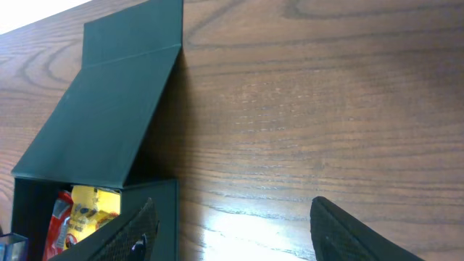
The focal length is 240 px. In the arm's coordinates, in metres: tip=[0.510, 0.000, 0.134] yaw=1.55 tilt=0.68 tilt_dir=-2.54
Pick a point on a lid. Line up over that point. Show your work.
Lid: pixel (81, 152)
Spot straight below the gripper: (294, 181)
Error right in the image ≈ -0.217 m
Error up in the image ≈ 0.026 m
Image right, in the arm's axes = (cos(yaw), sin(yaw)) = (cos(1.55), sin(1.55)) = (0.021, 1.000)
Image up, in the arm's axes = (-sin(yaw), cos(yaw)) = (-1.000, 0.021)
Move = error right · image right + error up · image up = -0.217 · (0.021, 1.000) + 0.026 · (-1.000, 0.021) = (-0.031, -0.216) m
Target = tip + move = (0.510, 0.000) + (-0.031, -0.216) = (0.479, -0.216) m
Distance to move = √((-0.031)² + (-0.216)²) = 0.218 m
Lined up before the move (within 0.02 m)? 0.218 ≥ 0.02, so no
